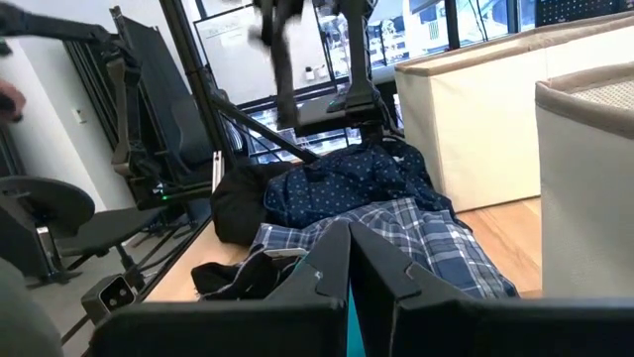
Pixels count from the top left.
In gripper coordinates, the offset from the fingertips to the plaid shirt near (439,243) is three inches right, three inches down and five inches forward.
